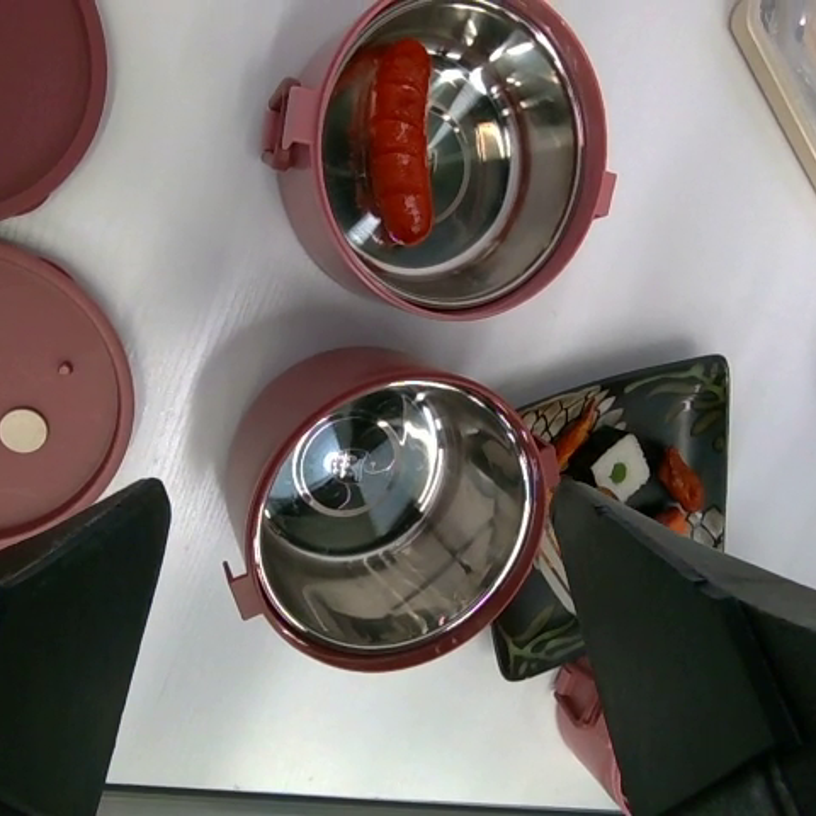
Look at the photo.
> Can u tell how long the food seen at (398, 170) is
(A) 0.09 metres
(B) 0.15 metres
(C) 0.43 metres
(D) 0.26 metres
A
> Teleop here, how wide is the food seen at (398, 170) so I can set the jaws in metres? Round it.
0.03 metres
